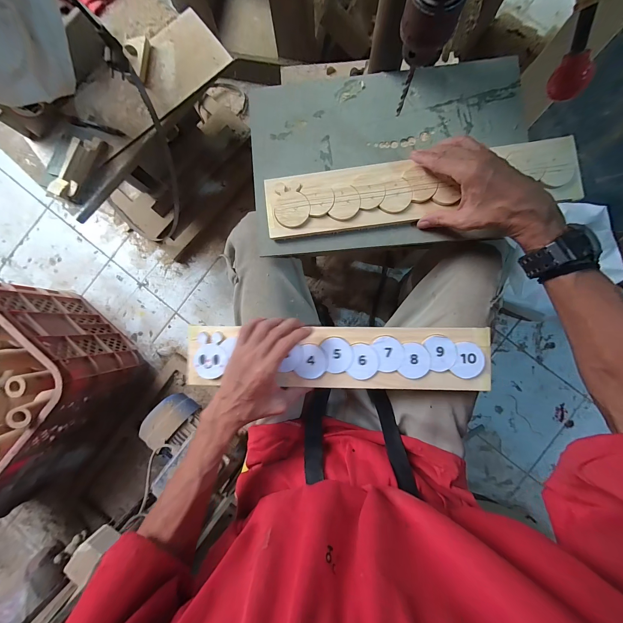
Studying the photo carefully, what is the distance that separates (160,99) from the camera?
56.8 cm

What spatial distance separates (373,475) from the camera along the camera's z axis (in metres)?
0.354

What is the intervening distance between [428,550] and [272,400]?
0.202 m

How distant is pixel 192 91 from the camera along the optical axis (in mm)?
568

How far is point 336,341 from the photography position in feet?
1.186

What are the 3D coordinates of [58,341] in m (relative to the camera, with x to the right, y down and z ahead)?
(-0.647, 0.076, 0.696)

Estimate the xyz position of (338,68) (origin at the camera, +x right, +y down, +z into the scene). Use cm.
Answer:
(5.5, -49.1, 55.1)

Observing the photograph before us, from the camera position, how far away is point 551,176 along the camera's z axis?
0.342 meters

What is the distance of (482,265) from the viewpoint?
1.269 feet

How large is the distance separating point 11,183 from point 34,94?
82.1 cm

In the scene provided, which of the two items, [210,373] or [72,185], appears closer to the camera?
[210,373]

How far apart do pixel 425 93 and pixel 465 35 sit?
0.588 metres

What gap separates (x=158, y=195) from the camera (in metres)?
0.845

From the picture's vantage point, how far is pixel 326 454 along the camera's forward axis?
38.1 centimetres

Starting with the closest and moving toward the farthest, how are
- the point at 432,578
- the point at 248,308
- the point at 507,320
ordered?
the point at 432,578 < the point at 248,308 < the point at 507,320

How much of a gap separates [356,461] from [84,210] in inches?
27.77

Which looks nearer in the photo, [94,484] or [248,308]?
[248,308]

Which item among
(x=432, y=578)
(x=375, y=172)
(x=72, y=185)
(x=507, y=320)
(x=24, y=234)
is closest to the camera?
(x=432, y=578)

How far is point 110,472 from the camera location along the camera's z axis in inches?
36.31

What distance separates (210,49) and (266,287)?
0.559 m

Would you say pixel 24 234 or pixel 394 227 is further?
pixel 24 234

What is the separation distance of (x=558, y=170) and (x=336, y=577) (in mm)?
497

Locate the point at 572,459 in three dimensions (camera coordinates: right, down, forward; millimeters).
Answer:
(235, 133, 247)
